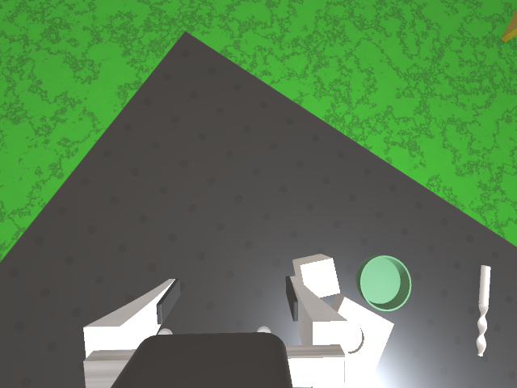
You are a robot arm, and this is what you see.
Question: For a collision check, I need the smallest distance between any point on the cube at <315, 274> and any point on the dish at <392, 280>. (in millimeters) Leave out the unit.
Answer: 30

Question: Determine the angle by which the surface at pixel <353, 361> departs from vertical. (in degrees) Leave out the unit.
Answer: 90

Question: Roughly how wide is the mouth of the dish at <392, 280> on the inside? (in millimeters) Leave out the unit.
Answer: 55

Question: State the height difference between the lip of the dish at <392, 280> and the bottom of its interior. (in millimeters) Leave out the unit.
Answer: 13

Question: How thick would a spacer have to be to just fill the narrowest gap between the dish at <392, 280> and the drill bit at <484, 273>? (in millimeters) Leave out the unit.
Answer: 97

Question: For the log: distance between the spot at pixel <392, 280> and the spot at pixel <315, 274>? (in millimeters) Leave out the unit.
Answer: 105

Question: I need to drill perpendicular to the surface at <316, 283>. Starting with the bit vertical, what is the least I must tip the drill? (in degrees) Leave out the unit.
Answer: 0

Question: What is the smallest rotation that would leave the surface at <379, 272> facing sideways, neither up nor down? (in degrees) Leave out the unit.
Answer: 90

